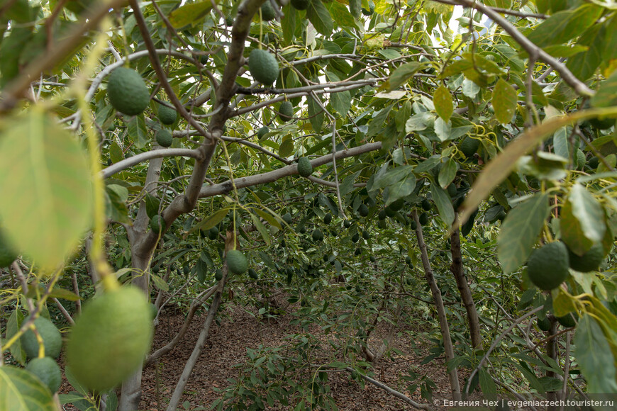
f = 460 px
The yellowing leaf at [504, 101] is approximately five centimetres in width.
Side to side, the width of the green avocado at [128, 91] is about seven centimetres.
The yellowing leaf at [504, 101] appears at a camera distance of ninety-one centimetres.
